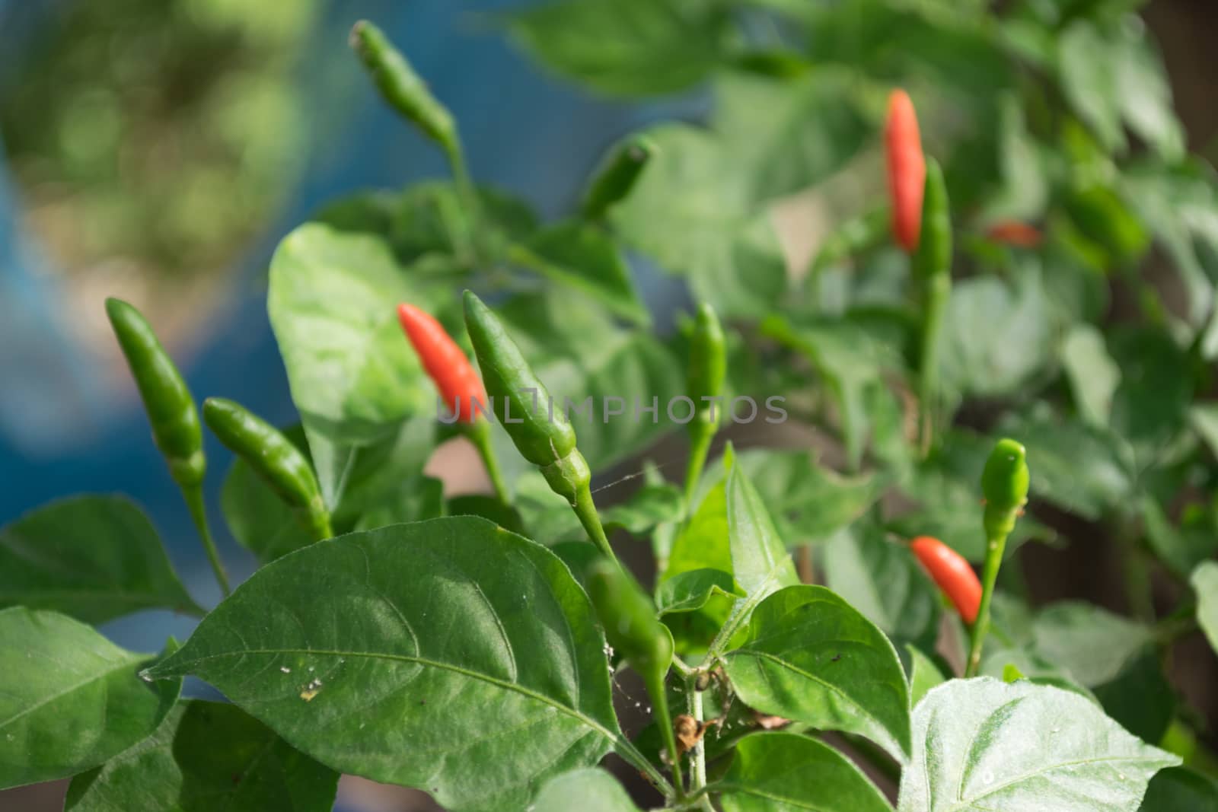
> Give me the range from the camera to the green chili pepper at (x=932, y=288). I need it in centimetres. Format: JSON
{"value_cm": 29.1}
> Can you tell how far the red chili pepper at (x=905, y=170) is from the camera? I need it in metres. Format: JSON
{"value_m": 0.311}
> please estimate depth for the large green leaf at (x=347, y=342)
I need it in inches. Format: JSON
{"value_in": 10.0}
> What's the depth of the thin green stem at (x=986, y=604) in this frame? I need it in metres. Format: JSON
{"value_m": 0.229}
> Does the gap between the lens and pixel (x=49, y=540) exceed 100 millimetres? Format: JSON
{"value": true}
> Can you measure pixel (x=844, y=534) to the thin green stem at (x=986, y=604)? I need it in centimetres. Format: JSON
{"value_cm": 3.3}
